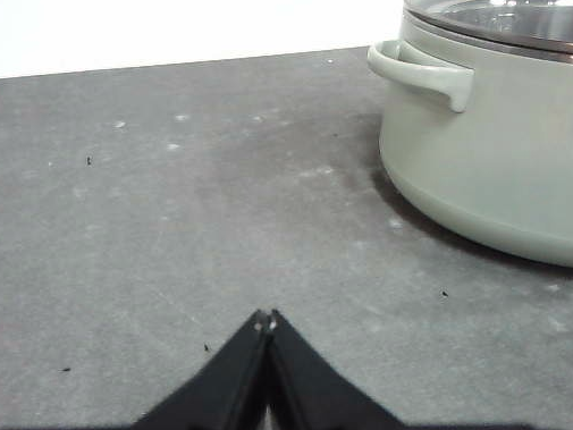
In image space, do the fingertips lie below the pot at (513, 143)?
Yep
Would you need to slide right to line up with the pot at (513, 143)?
Yep
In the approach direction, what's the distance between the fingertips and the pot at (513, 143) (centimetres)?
16.6 centimetres
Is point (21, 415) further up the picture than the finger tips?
Nope
